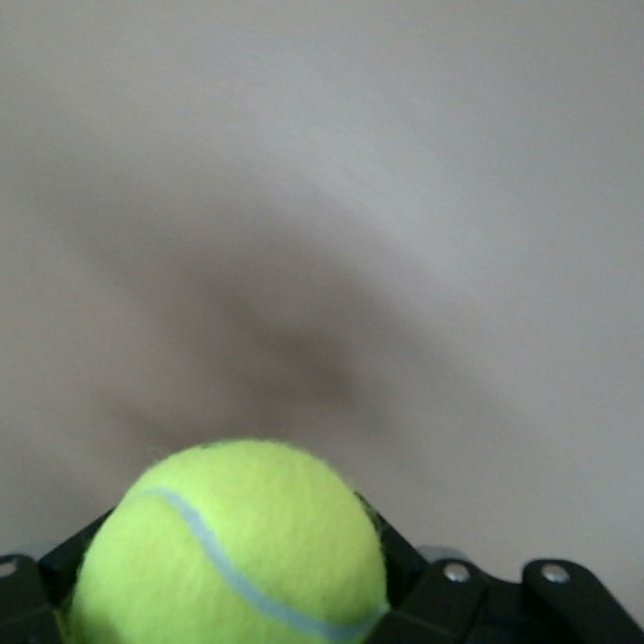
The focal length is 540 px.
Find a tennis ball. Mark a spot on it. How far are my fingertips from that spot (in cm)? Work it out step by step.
Where the fingertips would meet: pixel (253, 507), depth ≈ 16.4 cm
Tennis ball: pixel (240, 542), depth ≈ 10.5 cm
Ahead = object depth - fingertip depth = 10.5 - 16.4 = -5.9 cm
Right of the fingertips ≈ 0.1 cm
Down from the fingertips ≈ -1.5 cm
Total distance = √(ahead² + right² + down²) = √((-5.9)² + 0.1² + (-1.5)²) = 6.1 cm
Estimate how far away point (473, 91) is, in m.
0.229
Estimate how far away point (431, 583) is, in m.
0.103
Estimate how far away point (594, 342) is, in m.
0.246
